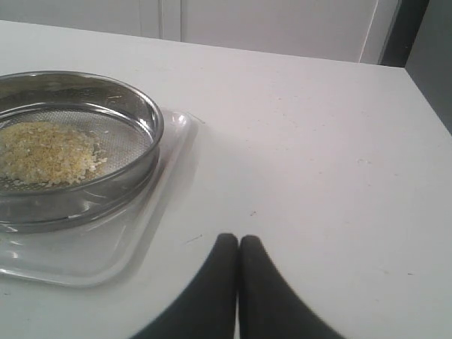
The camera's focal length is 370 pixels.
1. Measuring the gap starting at the gripper and ending at the sieve at [100, 106], which direction would the ruler point, from the camera's view, left or right?
(A) left (B) right
(A)
2. In which direction, right or left, would the tray at [80, 256] travel across the frame if it were taken away from the middle?
(A) left (B) right
(A)
